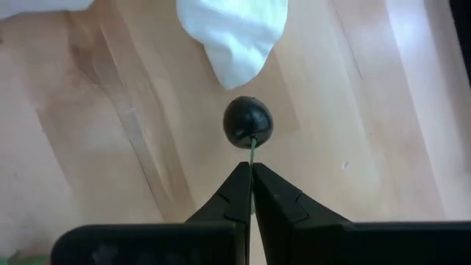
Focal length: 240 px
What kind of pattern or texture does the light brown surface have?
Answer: Wood grain with plank-like bands
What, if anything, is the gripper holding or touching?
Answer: The gripper appears to be holding a thin, pale stick with a dark round object at its far end.
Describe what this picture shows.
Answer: A black gripper is seen from above a light wooden surface, with a dark, shiny round object on a thin stick in front of it and a white cloth-like or paper-like item near the top.
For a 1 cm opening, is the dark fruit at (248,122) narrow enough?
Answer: Nope.
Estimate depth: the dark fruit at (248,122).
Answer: ~11.6 cm.
